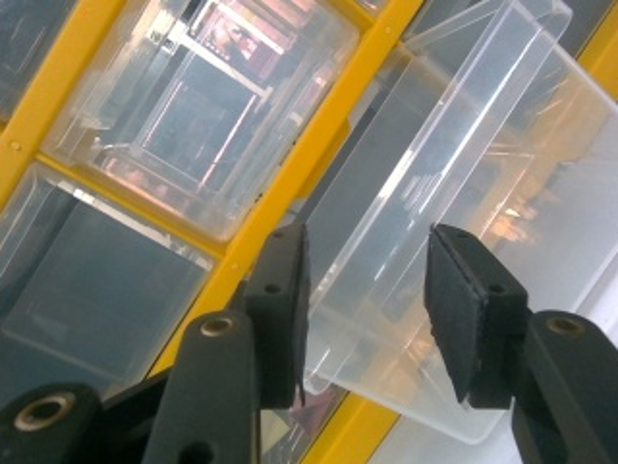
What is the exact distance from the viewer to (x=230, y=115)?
0.185 meters

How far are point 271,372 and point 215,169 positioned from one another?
0.131 metres

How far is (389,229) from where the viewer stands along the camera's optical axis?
9.4 centimetres

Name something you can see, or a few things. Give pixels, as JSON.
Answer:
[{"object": "pulled-out drawer", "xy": [499, 223]}]

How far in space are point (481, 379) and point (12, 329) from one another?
0.262 metres

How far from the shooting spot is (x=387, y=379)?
116 millimetres

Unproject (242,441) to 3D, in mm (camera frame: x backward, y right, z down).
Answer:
(-45, -7, 23)

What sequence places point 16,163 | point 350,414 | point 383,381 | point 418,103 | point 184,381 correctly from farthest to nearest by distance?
point 350,414
point 418,103
point 16,163
point 383,381
point 184,381

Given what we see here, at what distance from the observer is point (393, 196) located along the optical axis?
93mm

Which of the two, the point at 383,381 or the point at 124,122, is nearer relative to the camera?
the point at 383,381

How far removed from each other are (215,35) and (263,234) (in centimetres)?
8.6

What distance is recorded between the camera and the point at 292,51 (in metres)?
0.183

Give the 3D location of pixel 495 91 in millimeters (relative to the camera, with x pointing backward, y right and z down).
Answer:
(-92, 42, -31)

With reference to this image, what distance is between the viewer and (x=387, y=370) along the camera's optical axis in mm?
114

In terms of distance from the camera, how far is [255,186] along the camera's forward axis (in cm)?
19.0

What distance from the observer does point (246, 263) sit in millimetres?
188

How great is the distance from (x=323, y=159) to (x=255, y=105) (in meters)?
0.038

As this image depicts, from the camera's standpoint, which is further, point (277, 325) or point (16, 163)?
point (16, 163)
